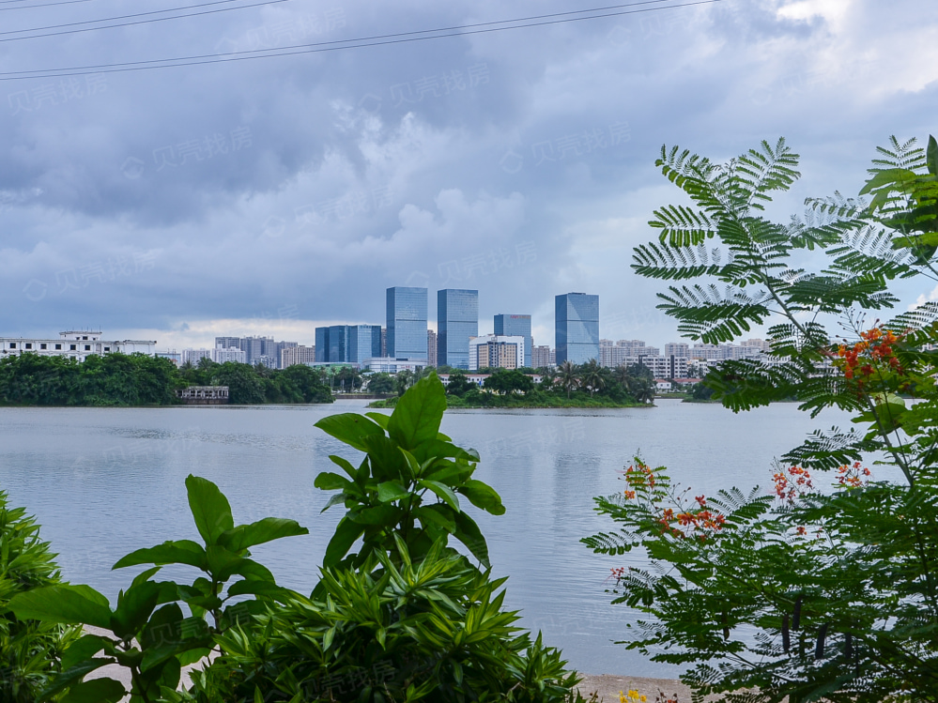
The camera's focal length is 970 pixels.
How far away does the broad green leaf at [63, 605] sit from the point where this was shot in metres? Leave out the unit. 2.00
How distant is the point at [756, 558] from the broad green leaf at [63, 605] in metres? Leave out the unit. 1.52
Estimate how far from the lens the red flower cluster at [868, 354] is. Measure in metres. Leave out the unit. 2.31
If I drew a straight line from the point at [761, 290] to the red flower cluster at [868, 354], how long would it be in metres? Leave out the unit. 0.29
